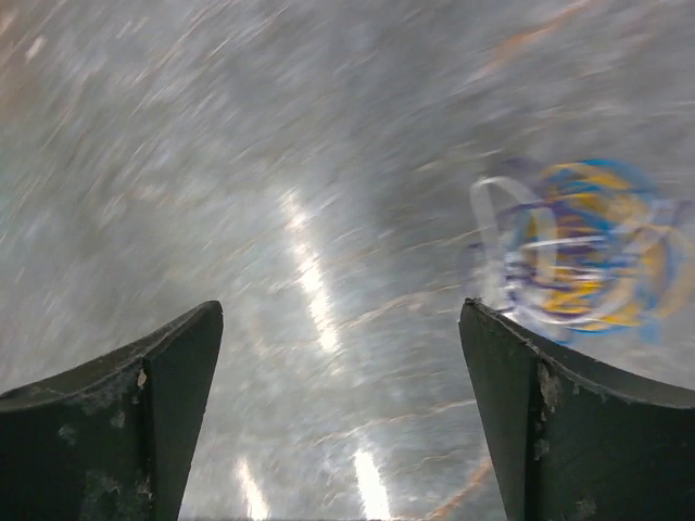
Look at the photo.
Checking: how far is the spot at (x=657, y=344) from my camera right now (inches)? 9 inches
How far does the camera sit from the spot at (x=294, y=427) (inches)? 11 inches
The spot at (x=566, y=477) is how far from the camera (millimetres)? 81 millimetres
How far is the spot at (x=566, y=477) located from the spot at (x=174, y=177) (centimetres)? 25 centimetres
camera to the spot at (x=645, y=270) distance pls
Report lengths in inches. 8 inches
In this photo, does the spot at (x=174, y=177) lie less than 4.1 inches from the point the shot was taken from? No
